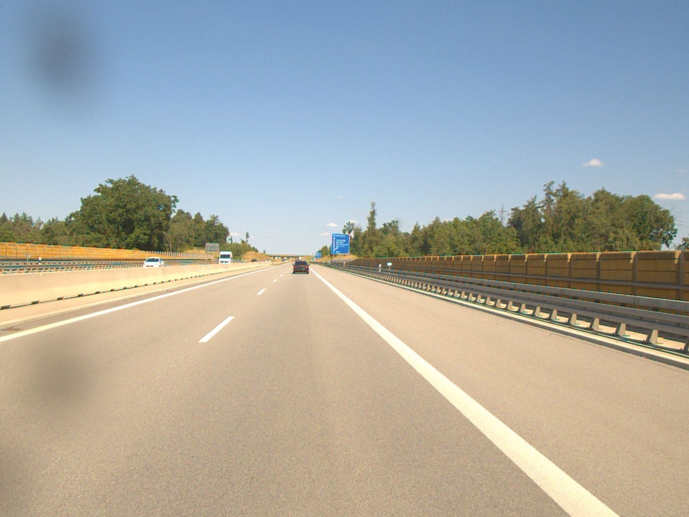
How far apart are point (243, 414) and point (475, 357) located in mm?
5473

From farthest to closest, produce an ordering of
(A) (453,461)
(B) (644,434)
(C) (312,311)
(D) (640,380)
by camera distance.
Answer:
(C) (312,311)
(D) (640,380)
(B) (644,434)
(A) (453,461)

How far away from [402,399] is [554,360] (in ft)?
14.6

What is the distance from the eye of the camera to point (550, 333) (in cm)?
1560

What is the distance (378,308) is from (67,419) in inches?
648

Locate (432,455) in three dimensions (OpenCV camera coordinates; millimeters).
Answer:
(700, 1496, 5710)

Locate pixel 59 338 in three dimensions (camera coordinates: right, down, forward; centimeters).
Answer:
(-531, 143, 1315)

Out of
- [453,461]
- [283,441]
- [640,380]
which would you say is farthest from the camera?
[640,380]

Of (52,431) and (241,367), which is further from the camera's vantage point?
(241,367)

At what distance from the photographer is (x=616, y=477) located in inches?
205

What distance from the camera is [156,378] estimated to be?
356 inches

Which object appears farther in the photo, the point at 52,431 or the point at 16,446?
the point at 52,431

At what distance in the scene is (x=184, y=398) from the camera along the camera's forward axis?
7844mm

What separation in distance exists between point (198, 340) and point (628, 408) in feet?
26.7

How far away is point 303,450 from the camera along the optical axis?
5.84m

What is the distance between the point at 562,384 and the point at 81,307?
14964 mm

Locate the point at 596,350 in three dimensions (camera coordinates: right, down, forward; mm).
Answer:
(4413, 1541, 12664)

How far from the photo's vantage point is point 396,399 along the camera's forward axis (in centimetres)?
787

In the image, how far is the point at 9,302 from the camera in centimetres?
1769

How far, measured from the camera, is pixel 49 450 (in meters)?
5.59

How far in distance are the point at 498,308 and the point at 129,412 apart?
17225mm

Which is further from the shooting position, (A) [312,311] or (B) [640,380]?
(A) [312,311]

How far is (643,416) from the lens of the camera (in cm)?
730
